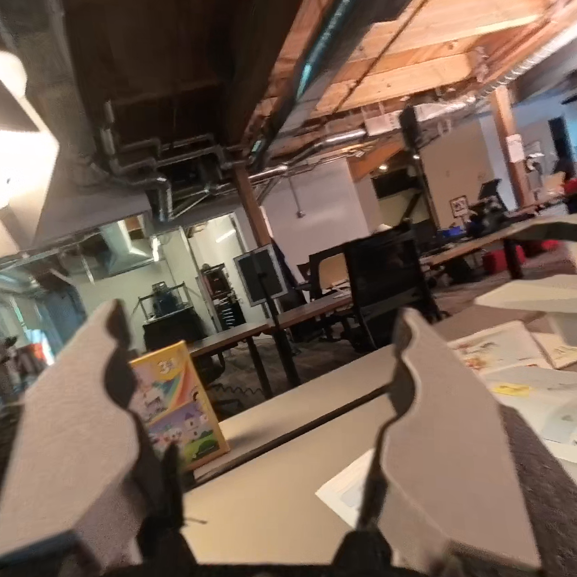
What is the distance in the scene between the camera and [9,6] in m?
2.190

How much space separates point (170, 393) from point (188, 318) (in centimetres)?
295.0

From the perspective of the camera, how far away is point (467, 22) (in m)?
5.382

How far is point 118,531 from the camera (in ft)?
0.193

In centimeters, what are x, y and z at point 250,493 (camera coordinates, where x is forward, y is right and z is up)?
(30.7, -3.5, -18.8)

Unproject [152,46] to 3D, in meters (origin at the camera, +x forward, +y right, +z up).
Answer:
(3.807, -1.329, 2.234)

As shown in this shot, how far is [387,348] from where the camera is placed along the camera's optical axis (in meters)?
0.634

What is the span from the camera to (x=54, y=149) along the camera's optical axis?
0.419m

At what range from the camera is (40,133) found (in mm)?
385

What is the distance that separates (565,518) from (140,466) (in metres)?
0.076

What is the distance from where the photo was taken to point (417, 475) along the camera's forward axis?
2.66 inches

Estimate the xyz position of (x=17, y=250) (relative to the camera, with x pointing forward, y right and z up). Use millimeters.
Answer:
(566, -431, 53)

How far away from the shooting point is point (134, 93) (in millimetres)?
3876

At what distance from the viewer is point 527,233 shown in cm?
33.3
